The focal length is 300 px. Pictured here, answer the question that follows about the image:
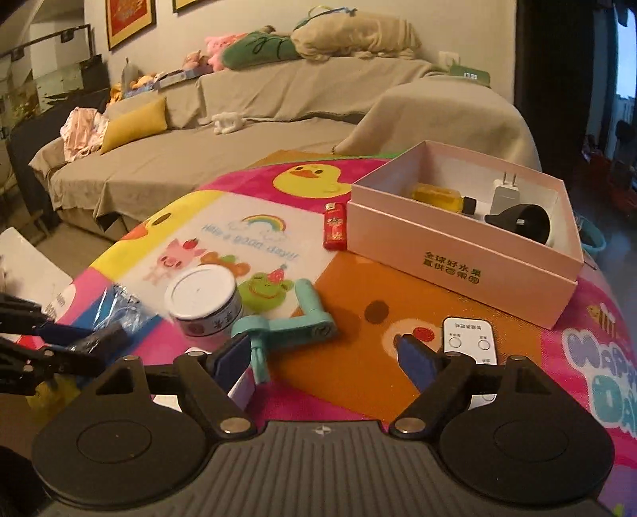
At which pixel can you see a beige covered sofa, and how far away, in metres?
(239,131), 1.025 metres

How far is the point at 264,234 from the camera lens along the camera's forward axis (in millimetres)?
312

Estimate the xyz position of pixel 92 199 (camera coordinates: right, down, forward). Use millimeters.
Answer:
(-1091, -323, 1061)

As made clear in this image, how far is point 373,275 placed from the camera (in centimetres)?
25.5

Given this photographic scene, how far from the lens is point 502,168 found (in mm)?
307

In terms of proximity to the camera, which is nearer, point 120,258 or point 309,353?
point 309,353

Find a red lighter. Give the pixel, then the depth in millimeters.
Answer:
(335, 229), 295 millimeters

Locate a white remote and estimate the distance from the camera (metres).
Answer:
(470, 338), 0.186 metres

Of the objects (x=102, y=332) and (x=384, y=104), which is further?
(x=384, y=104)

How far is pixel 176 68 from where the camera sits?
4.585ft

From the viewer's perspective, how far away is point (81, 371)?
0.500ft

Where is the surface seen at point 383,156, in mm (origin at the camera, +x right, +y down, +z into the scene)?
(105, -196, 489)

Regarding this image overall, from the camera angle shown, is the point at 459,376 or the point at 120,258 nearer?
the point at 459,376

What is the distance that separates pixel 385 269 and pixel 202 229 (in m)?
0.212

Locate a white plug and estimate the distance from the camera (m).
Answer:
[504,195], 0.299 m

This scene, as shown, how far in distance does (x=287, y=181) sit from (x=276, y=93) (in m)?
0.946

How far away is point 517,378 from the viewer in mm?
69

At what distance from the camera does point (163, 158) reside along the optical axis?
2.972 feet

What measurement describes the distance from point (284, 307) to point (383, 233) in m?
0.101

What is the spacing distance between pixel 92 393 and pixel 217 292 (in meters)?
0.138

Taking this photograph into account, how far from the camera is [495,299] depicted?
0.207 m

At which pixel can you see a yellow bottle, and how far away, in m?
(434,197), 0.322 m

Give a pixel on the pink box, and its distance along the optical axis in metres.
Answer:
(458,255), 0.208 metres
